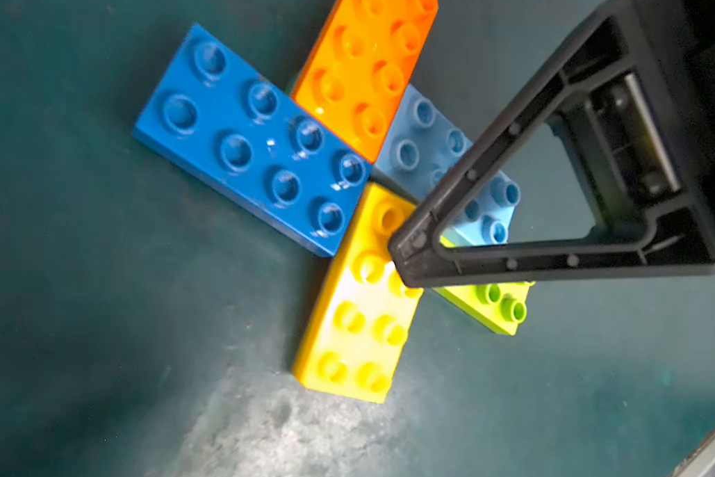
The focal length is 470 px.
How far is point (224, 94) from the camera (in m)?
0.13
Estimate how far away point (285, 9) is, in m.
0.15
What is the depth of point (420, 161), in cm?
16.2
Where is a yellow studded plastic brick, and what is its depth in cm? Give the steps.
Position in the image: (366, 306)
Edges: (335, 394), (402, 198)
Span in pixels = √((402 − 335)² + (394 − 198)²) = 207 px
Physical span ≈ 6.4 cm
Distance = focal length × physical span ÷ span in pixels = 470 × 6.4 ÷ 207 = 14.5 cm
